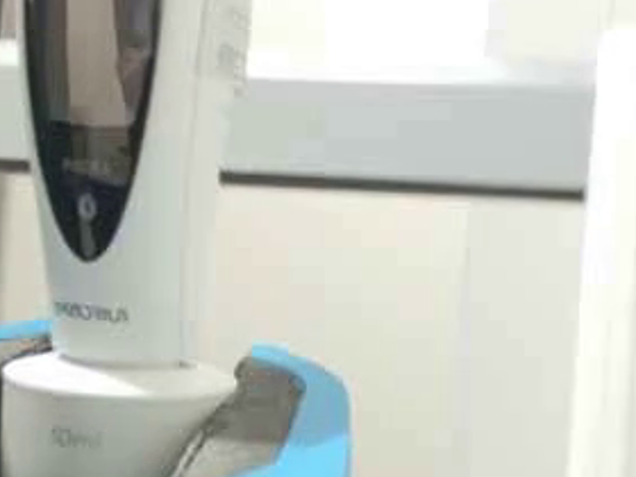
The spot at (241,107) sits 37.4 centimetres from the camera.
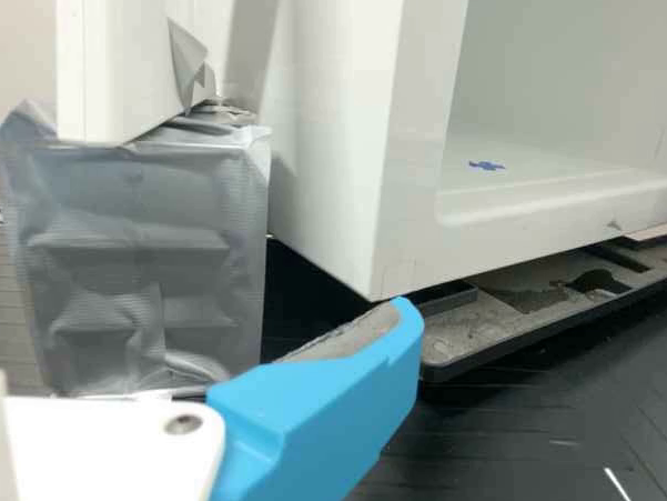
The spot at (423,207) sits 21.6 centimetres from the camera.
